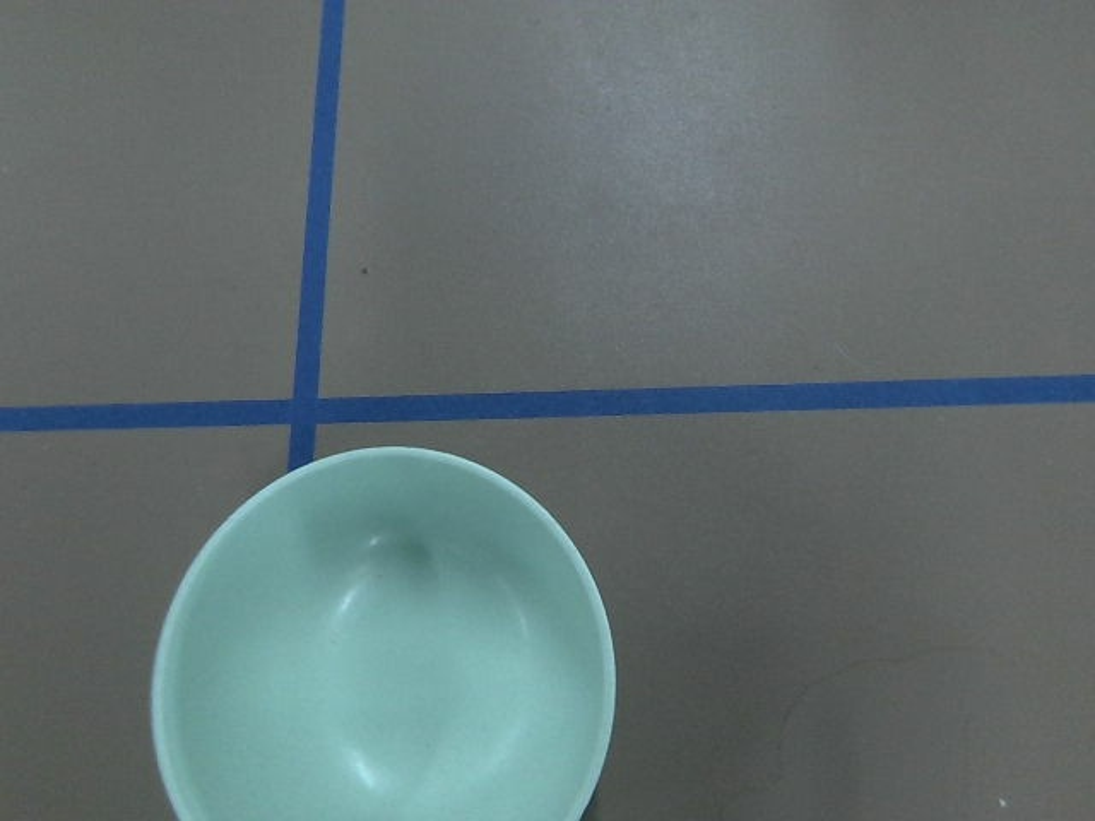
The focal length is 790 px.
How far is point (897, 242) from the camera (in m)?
0.298
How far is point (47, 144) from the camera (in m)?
0.336
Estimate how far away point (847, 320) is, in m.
0.293
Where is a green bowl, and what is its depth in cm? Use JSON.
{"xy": [385, 650], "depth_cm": 27.7}
